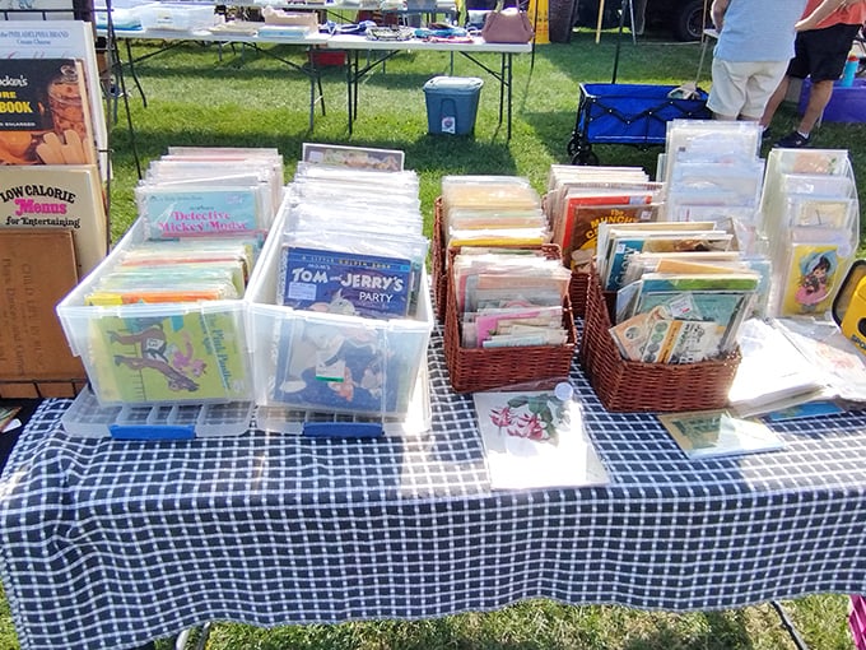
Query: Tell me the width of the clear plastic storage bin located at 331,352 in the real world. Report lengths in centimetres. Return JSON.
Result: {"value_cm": 20.2}
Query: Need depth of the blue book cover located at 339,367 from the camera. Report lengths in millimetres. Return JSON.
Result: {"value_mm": 1096}
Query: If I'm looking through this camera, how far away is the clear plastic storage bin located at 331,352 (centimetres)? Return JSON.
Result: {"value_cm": 109.2}
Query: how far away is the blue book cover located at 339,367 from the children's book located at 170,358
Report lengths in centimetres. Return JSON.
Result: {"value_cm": 19.2}
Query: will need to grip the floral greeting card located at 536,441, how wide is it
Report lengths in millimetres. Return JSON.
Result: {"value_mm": 121}
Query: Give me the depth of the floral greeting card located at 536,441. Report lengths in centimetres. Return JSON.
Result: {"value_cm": 112.9}
